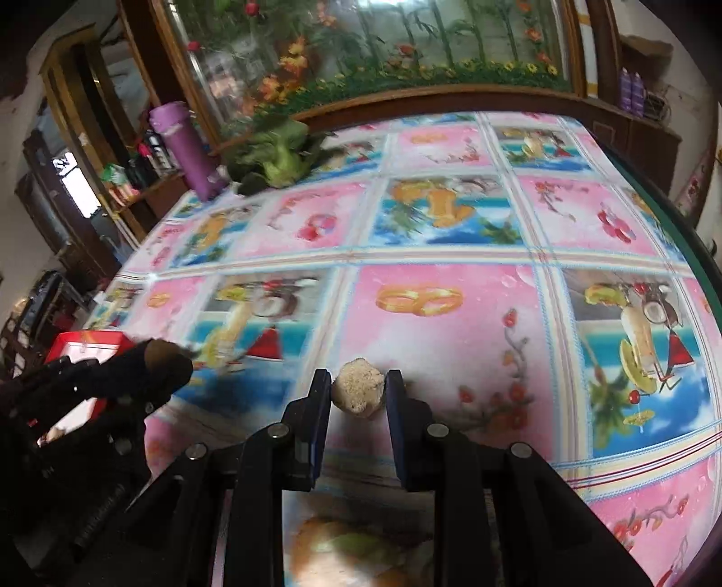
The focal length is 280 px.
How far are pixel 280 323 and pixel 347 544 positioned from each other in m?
0.146

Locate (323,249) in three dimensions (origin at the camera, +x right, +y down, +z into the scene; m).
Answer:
(-0.029, -0.047, 0.231)

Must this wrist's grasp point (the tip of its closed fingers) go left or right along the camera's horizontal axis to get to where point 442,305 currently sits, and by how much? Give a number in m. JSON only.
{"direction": "right", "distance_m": 0.051}

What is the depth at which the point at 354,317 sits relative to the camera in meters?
0.175

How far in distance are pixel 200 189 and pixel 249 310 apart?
0.383m

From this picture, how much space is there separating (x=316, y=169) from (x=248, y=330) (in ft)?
0.932

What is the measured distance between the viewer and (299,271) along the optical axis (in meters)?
0.220

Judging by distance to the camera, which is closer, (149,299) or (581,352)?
(581,352)

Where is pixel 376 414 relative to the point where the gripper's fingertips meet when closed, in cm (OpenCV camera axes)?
(0.8, 1.8, 0.3)

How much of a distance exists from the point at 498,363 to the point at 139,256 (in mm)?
535

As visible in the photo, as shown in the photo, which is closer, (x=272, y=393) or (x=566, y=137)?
(x=272, y=393)

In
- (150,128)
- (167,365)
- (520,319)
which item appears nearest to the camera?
(167,365)

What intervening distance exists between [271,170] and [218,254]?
0.446 feet

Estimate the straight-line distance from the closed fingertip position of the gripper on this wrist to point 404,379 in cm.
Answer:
2.6

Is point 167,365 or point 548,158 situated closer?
point 167,365

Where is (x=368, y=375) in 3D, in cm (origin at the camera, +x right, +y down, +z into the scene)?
(0.5, 3.1, 12.1)

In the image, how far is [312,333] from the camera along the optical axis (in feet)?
0.578

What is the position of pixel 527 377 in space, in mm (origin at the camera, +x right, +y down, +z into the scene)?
(87, 37, 121)

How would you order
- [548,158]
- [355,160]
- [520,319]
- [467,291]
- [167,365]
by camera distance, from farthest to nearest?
[355,160] → [548,158] → [467,291] → [520,319] → [167,365]

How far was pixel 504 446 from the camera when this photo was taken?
0.339 feet

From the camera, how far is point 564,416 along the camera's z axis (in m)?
0.101

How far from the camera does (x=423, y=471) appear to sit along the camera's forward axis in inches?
2.62

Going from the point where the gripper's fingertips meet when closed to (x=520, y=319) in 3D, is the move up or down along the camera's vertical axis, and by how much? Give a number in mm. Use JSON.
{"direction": "up", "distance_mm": 28}

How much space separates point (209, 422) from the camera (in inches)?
5.91

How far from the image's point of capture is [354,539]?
0.092m

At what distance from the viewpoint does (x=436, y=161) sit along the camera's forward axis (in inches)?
11.71

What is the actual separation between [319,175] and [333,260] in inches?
7.85
